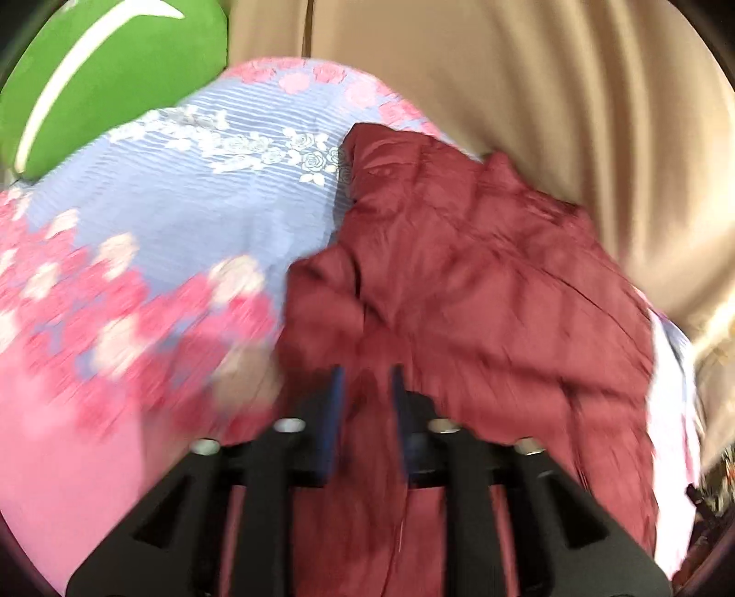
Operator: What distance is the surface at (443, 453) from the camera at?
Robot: 6.6 cm
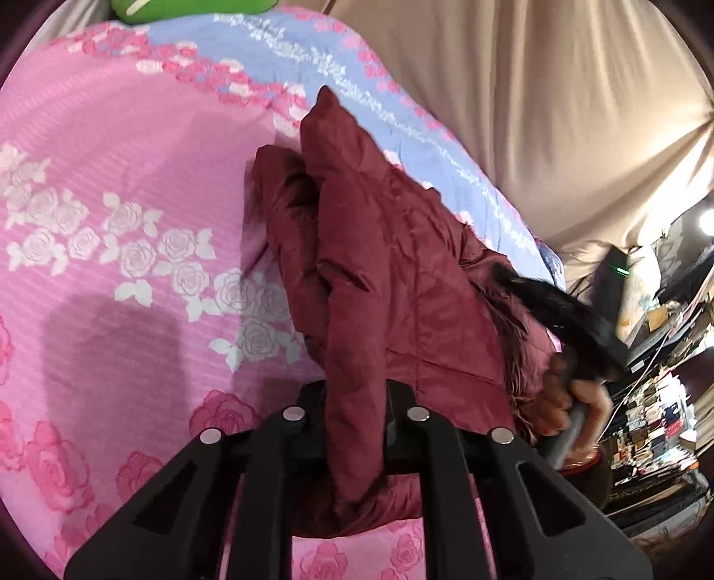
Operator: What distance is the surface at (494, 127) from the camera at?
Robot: 48.9 cm
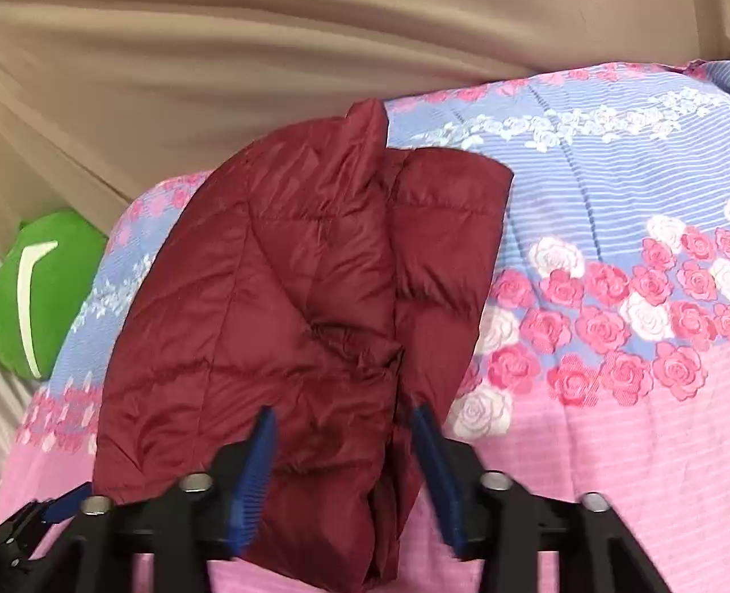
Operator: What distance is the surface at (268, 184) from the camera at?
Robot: 20.8 cm
